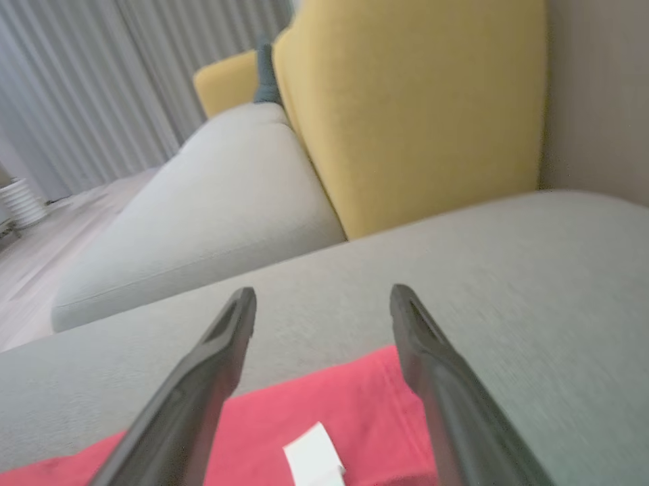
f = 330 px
[request] Which one's nearer, point (12, 136) or point (612, 184)?
[reply] point (612, 184)
[request] Point (71, 77) — depth? Answer in millimetres.
[reply] about 3087 mm
[request] Which one is more distant from the lens: point (487, 140) or point (642, 104)?
[reply] point (487, 140)
